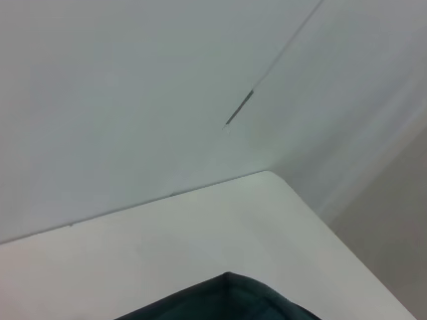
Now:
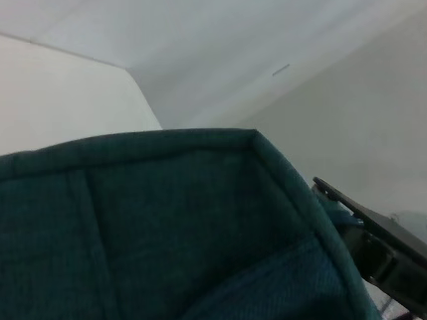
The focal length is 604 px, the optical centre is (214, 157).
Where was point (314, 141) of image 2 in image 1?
out of view
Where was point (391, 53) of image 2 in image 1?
out of view
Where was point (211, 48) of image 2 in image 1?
[351, 111]
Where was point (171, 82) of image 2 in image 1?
[322, 152]
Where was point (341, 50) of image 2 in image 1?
out of view
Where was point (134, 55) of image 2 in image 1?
[275, 153]
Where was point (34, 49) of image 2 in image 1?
[179, 197]
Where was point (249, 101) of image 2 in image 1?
[413, 124]
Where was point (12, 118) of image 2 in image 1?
[173, 288]
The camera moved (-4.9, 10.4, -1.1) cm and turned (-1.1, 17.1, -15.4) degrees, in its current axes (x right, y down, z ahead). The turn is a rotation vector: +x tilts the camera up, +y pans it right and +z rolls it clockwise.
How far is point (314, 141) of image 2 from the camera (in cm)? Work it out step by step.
In image 1: out of view, so can't triangulate
Depth ~ 177.4 cm
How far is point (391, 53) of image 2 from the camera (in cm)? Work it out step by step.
In image 1: out of view, so can't triangulate
Depth ~ 170.2 cm
